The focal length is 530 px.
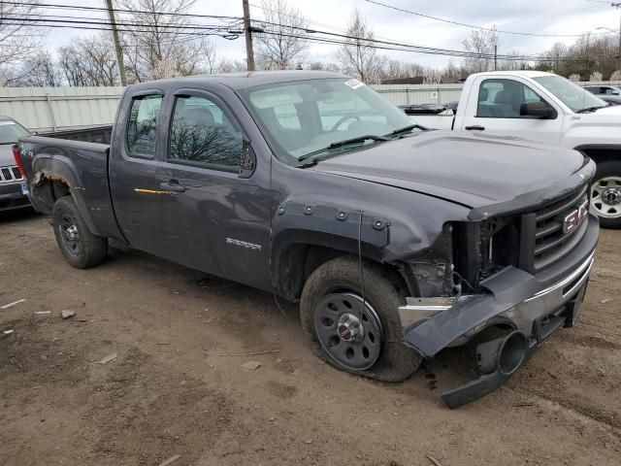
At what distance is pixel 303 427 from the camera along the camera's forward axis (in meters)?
2.96

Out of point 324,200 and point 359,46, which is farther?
point 359,46

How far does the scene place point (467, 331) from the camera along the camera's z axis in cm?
262

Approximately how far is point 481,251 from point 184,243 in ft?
7.88

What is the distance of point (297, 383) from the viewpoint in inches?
134

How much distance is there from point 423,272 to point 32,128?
1485 centimetres

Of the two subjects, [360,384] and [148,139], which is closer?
[360,384]

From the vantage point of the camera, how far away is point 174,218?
4.26m

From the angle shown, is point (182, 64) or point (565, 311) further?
point (182, 64)

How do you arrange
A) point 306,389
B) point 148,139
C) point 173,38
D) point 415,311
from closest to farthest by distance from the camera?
1. point 415,311
2. point 306,389
3. point 148,139
4. point 173,38

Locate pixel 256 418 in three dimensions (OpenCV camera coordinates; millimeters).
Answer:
(-311, 1072, 3068)

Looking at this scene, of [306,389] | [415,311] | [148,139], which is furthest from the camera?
[148,139]

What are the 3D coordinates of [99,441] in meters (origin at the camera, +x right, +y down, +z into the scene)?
(-1.18, 1.16, 2.97)

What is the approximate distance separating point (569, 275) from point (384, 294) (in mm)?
1095

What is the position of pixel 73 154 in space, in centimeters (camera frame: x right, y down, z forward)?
(-239, -79, 535)

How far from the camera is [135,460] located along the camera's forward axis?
278cm

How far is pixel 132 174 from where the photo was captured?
15.0ft

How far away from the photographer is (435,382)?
329 centimetres

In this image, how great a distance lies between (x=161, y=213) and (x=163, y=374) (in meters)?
1.36

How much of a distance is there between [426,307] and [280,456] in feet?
3.54

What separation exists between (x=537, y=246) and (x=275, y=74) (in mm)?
2492

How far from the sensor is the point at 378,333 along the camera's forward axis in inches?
123

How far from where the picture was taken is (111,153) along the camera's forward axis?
4.81m
